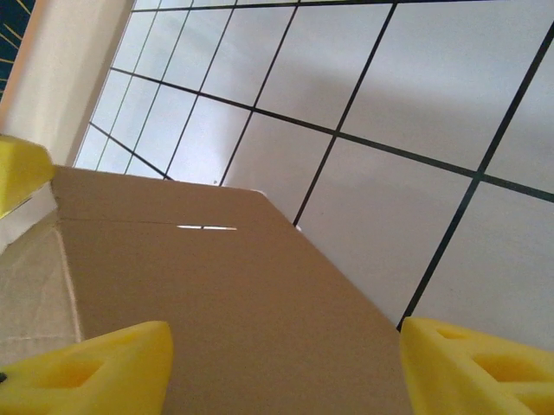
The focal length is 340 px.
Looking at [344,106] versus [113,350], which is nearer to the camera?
[113,350]

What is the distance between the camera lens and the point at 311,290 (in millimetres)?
194

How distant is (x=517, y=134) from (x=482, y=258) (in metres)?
0.066

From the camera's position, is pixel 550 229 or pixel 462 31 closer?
pixel 550 229

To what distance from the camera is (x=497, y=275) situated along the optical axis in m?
0.167

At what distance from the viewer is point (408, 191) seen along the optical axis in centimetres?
20.5

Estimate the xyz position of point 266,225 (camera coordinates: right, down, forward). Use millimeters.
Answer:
(-7, 10, 241)

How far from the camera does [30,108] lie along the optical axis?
0.609 m

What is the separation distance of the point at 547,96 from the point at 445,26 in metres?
0.077

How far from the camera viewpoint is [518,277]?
162 mm

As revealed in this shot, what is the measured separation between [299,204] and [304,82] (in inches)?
4.03

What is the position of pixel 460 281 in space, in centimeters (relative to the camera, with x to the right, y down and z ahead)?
(9.6, 3.7, 17.7)

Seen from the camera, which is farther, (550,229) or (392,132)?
(392,132)

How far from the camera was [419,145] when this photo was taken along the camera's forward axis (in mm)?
206

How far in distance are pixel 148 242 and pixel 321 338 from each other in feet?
0.326

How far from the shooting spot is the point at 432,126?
20.3 centimetres

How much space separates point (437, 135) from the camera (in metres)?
0.200
